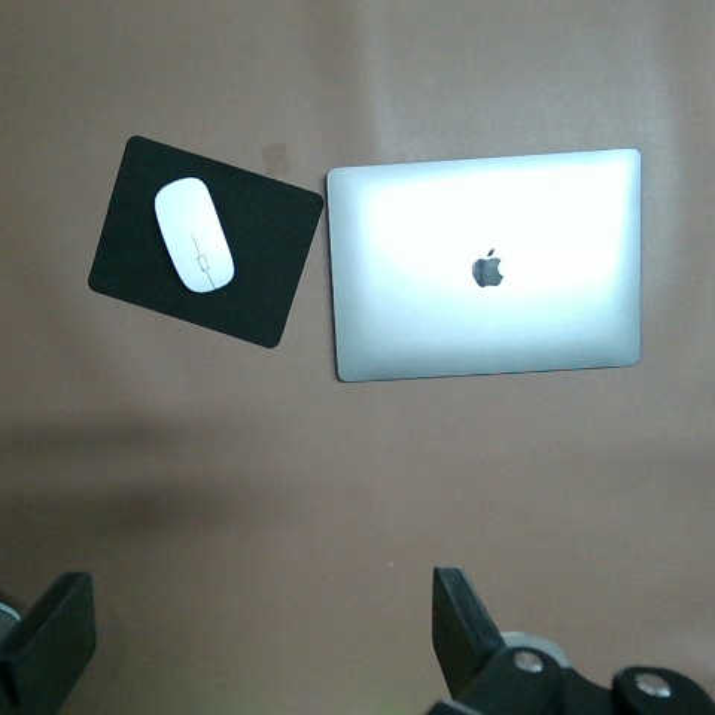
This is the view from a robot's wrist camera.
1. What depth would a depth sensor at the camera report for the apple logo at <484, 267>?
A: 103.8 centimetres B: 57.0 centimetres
B
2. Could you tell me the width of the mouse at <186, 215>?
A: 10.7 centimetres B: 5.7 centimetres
B
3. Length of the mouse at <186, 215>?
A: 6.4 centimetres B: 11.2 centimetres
B
